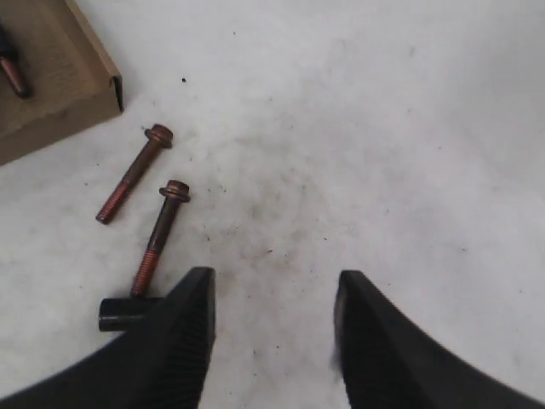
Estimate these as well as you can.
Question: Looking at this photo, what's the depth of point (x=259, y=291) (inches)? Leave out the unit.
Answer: 10.4

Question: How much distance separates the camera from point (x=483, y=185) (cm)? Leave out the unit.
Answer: 32.7

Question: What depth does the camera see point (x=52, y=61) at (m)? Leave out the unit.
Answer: 0.301

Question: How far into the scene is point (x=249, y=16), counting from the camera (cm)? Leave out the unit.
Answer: 35.3

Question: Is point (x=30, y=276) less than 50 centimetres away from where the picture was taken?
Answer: yes

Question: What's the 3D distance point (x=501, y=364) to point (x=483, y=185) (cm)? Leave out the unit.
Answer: 12.8

